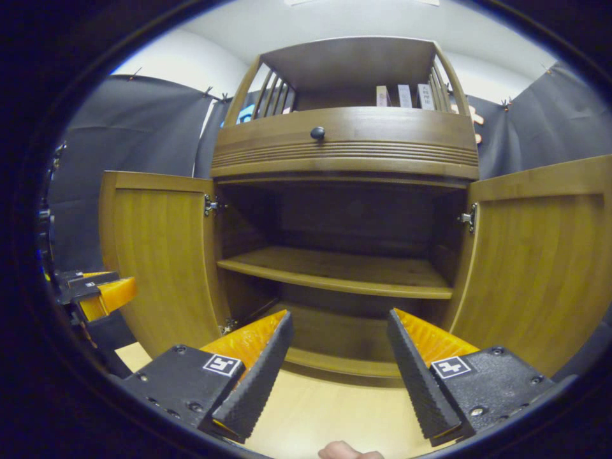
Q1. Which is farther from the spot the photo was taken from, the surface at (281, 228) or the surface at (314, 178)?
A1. surface at (281, 228)

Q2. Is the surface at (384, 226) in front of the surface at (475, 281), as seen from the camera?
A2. No

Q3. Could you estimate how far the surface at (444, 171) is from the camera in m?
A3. 0.260

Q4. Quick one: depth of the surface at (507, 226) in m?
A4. 0.162

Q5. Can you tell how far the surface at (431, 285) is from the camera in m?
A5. 0.339

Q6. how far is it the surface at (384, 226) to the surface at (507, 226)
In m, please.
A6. 0.478

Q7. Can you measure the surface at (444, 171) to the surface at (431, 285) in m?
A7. 0.252

